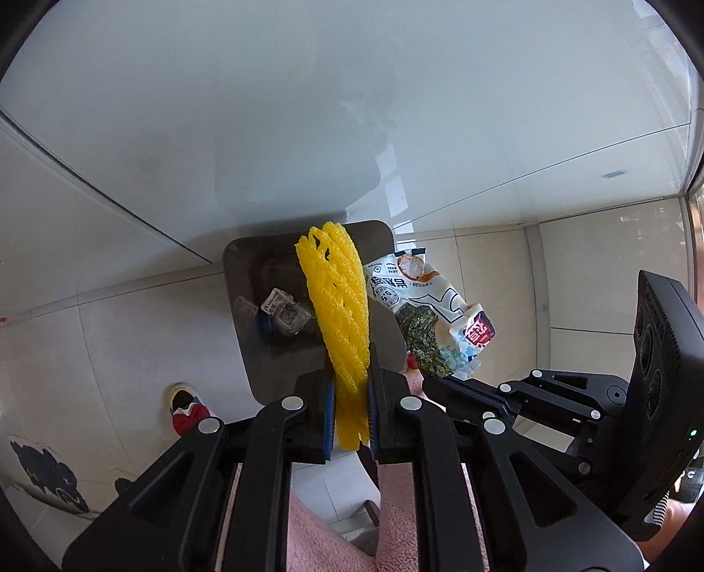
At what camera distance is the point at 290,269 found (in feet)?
1.515

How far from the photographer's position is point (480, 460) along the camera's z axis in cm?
5.7

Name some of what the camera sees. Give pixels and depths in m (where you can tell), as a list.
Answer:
- dark open trash bin [247,317]: 0.268 m
- yellow foam fruit net [341,304]

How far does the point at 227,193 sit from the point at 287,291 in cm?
30.6

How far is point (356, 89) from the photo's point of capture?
3.49 inches

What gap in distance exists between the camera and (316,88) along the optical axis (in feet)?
0.273

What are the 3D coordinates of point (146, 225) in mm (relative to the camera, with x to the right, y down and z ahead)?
(-177, -50, 180)

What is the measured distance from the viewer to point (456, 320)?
0.532ft

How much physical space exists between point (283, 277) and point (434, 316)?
13.44 inches

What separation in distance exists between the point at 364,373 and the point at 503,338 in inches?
39.56

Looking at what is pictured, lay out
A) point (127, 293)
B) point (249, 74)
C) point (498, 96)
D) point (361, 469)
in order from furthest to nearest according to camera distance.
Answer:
point (361, 469) > point (127, 293) > point (498, 96) > point (249, 74)

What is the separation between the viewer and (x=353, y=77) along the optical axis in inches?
3.15

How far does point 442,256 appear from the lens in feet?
2.627

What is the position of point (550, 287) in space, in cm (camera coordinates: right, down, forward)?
(81.0, 1.8, 89.3)

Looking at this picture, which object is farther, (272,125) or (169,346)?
(169,346)

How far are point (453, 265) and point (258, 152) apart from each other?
2.563 ft

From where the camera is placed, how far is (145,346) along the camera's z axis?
0.510 meters

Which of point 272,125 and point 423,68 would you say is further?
point 272,125
